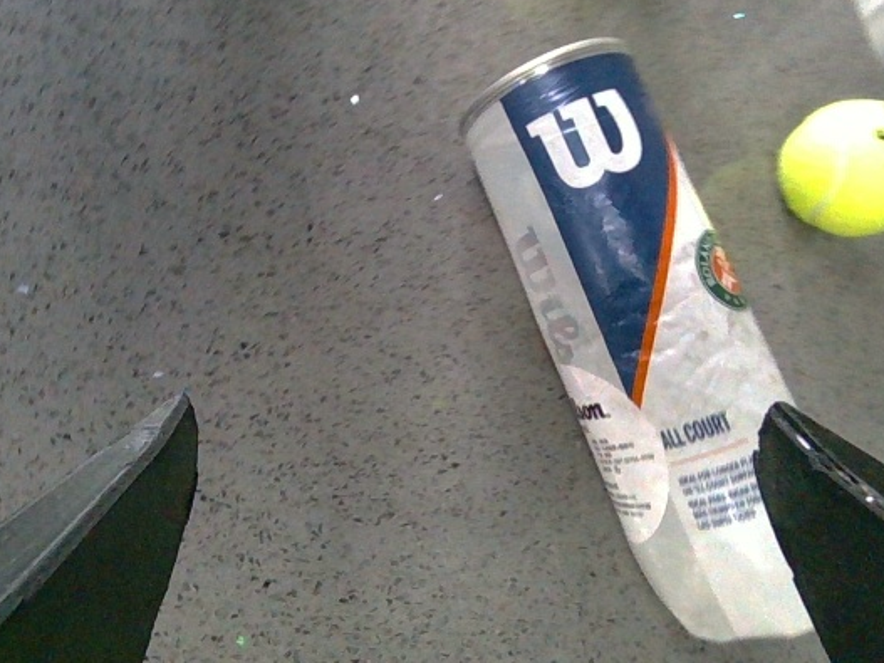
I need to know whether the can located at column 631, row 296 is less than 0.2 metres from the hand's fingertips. Yes
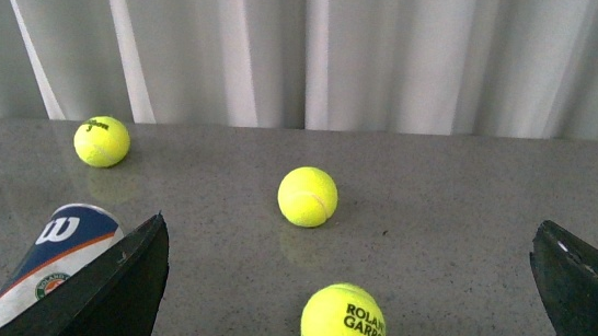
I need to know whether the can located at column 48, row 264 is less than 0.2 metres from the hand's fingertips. No
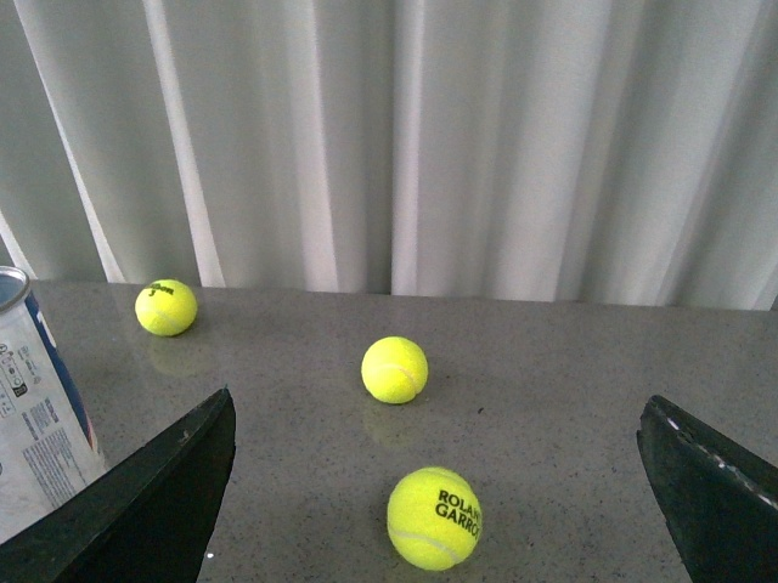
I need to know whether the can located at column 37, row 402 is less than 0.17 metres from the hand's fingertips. No
